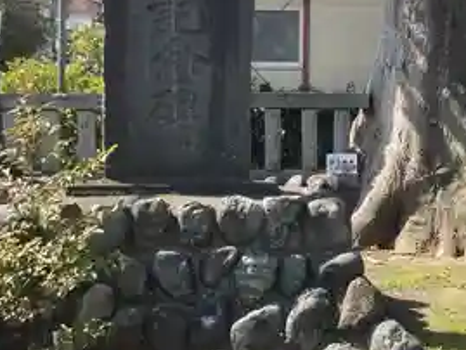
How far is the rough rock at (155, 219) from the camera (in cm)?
574.6
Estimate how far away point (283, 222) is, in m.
5.836
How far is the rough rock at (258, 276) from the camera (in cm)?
568.4
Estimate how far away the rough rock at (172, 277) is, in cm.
563.7
